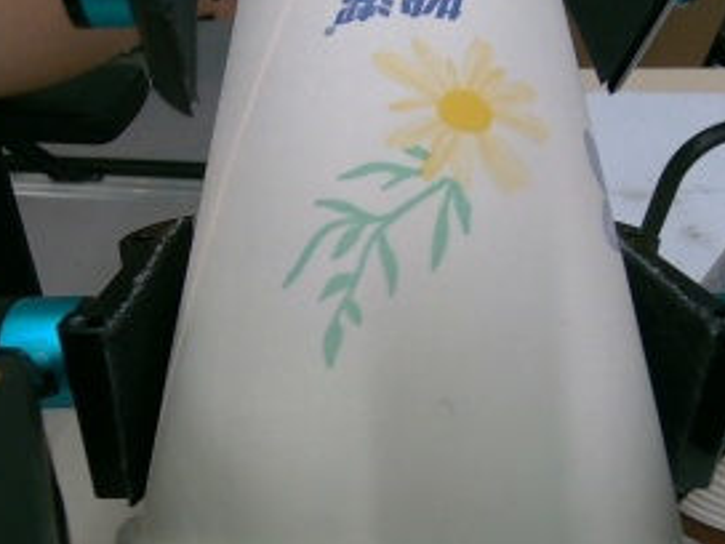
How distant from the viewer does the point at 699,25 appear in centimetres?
196.5

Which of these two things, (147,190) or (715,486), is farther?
(147,190)

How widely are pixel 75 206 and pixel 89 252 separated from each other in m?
0.193

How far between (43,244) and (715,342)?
1454mm

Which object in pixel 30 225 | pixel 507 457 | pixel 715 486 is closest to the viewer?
pixel 507 457

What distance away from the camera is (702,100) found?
48.4cm

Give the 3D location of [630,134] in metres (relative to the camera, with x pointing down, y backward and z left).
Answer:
(-0.101, -0.437, -0.196)

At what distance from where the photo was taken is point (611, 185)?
0.387 m

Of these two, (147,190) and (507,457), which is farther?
(147,190)

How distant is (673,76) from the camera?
52.3 cm

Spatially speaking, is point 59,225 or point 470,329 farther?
point 59,225

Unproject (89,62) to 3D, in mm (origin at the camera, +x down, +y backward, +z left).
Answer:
(-132, -361, 173)

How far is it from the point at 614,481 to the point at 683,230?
341mm

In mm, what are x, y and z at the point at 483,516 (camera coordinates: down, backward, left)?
(22, -51, -11)

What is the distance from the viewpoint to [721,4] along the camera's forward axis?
1.916 m

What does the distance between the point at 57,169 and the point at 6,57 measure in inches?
51.28

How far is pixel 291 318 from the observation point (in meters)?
0.058

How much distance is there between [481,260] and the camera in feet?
0.185

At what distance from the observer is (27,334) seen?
0.212 feet

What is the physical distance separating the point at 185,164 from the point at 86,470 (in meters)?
1.262

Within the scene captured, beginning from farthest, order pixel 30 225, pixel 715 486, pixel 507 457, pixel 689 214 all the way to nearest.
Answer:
1. pixel 30 225
2. pixel 689 214
3. pixel 715 486
4. pixel 507 457

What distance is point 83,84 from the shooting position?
0.391 metres
